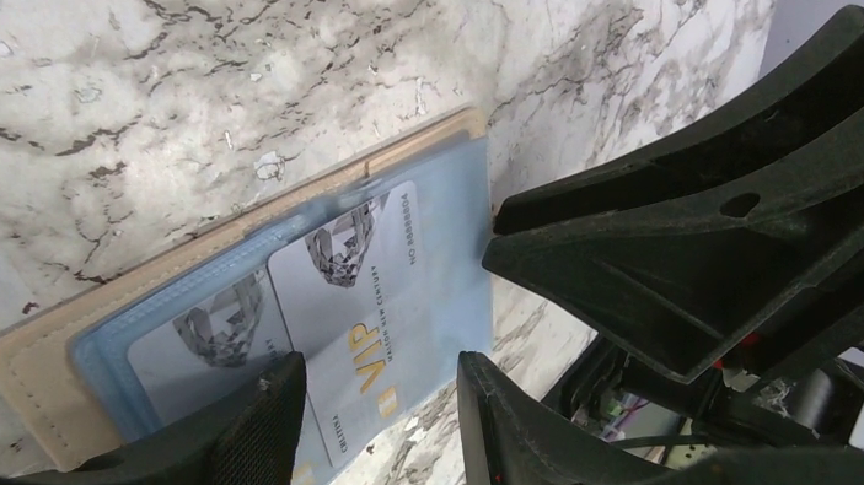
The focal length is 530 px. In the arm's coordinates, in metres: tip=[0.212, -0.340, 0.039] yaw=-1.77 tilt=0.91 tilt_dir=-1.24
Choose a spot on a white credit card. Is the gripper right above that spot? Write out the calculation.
White credit card: pixel (349, 278)
Where the gripper would land: (330, 336)
Gap right in the image: about 0.009 m
Gap up in the image: about 0.016 m
Image right, in the arm's axes = (cos(yaw), sin(yaw)) = (cos(-1.77), sin(-1.77)) = (-0.198, -0.980)
Image up, in the arm's axes = (-sin(yaw), cos(yaw)) = (0.980, -0.198)
Move = gap right * image right + gap up * image up = 0.009 * (-0.198, -0.980) + 0.016 * (0.980, -0.198) = (0.014, -0.012) m
Goal = tip + move = (0.212, -0.340) + (0.014, -0.012) = (0.226, -0.352) m
Length of the move = sqrt(0.014^2 + (-0.012)^2) = 0.018 m
Lined up (within 0.02 m)? 0.018 < 0.02, so yes
